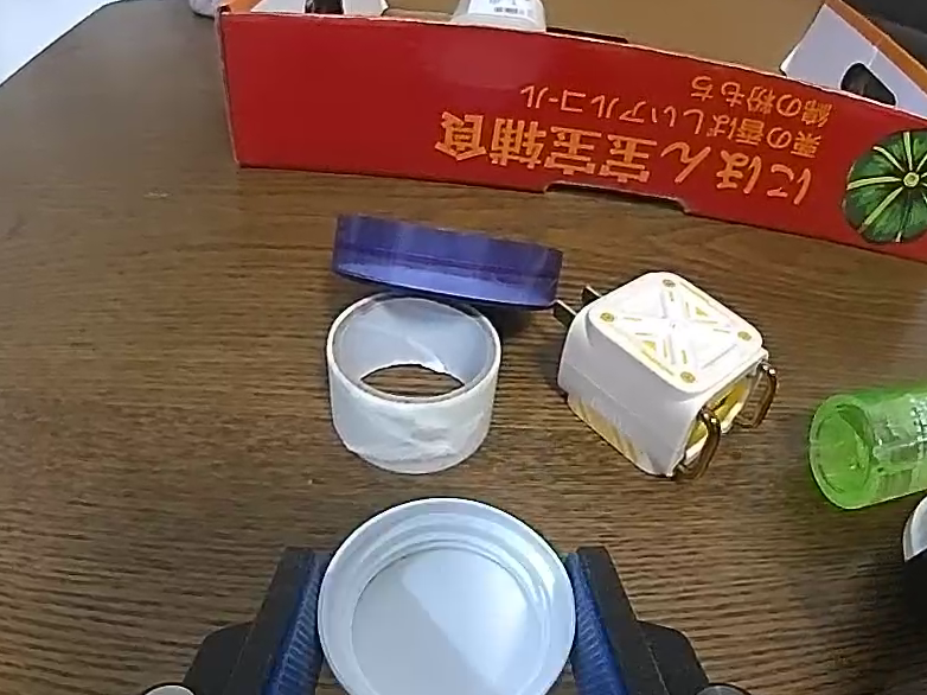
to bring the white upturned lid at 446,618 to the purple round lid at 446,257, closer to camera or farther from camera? farther
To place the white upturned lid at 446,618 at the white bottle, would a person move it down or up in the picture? up
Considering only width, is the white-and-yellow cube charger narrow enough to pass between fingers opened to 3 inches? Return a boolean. True
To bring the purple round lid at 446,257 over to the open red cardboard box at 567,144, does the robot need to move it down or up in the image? up
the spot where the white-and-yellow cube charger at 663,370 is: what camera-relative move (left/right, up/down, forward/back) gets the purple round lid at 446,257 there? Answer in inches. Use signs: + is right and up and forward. [+2, -1, -1]
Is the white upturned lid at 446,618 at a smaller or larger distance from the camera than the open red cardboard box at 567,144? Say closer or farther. closer
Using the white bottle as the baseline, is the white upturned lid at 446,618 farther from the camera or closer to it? closer
